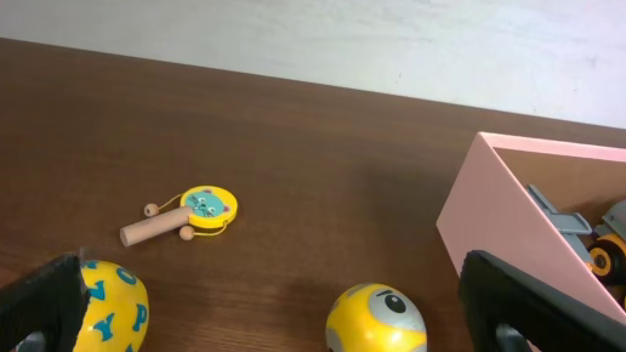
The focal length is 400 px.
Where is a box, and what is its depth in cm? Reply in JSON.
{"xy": [586, 176], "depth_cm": 33.4}
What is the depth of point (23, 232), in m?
0.31
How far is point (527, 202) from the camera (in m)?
0.25
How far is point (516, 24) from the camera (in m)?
0.55
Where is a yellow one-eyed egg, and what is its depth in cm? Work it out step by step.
Pixel: (374, 321)
Edge pixels: (328, 318), (421, 318)
Size in pixels = 421 - 328 = 93 px
Real size ≈ 5.3 cm
Depth = focal length * real size / size in pixels = 400 * 5.3 / 93 = 22.8 cm
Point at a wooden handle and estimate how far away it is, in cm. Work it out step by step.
Pixel: (152, 226)
Edge pixels: (122, 238), (190, 213)
Size in pixels = sqrt((190 - 122)^2 + (238 - 213)^2) = 72 px
Real size ≈ 5.6 cm
Depth = focal length * real size / size in pixels = 400 * 5.6 / 72 = 31.1 cm
